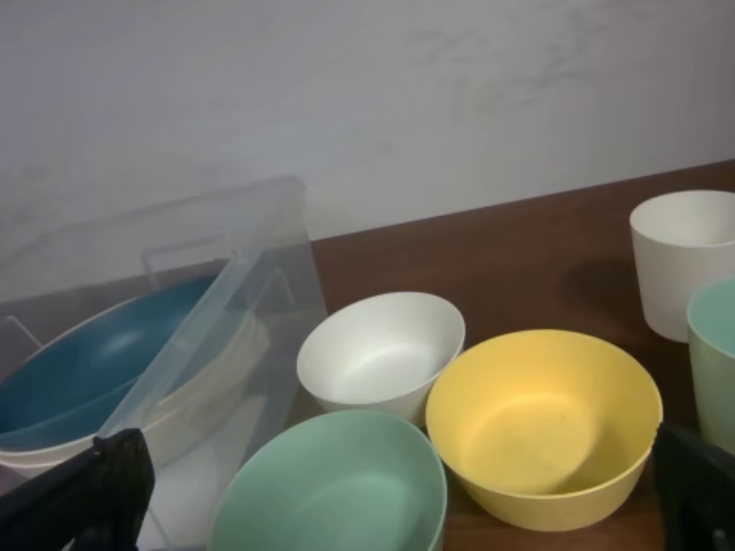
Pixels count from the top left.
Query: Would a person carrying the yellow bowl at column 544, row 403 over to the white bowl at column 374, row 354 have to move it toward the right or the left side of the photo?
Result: left
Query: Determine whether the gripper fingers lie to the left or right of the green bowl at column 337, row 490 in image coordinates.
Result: right
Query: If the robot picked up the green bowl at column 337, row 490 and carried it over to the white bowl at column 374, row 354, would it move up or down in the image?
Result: up
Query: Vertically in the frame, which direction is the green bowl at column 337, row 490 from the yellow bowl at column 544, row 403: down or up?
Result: down
